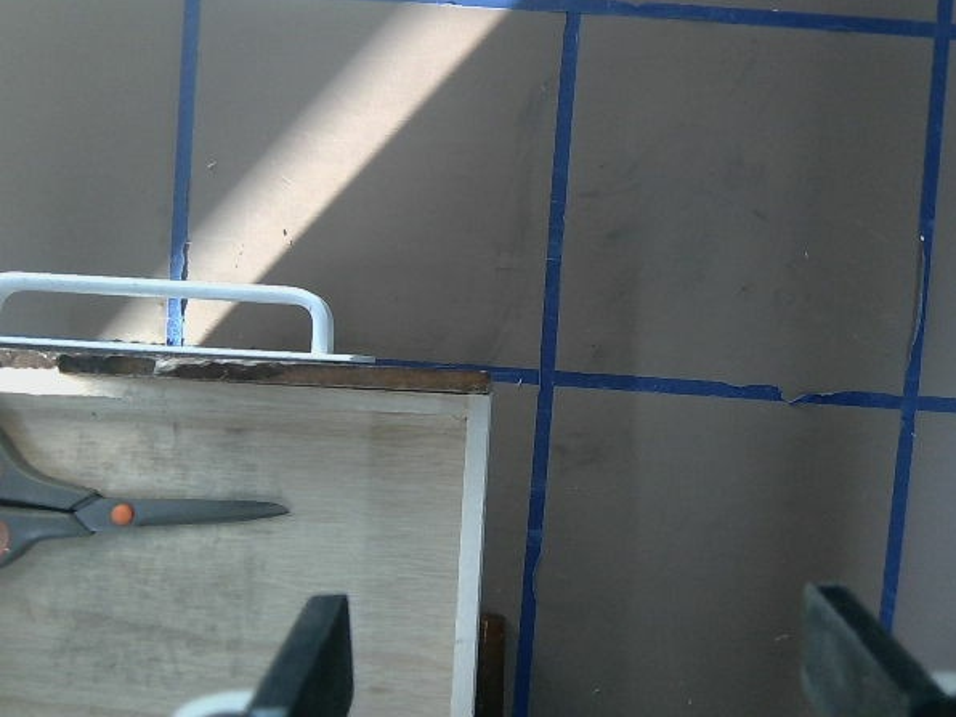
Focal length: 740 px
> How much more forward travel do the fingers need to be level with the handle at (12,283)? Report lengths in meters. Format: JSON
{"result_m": 0.21}
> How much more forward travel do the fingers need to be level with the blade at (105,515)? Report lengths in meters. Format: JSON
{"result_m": 0.20}
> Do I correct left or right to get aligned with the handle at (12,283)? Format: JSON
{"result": "left"}
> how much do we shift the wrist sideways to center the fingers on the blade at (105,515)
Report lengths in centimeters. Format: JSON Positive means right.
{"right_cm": -22}
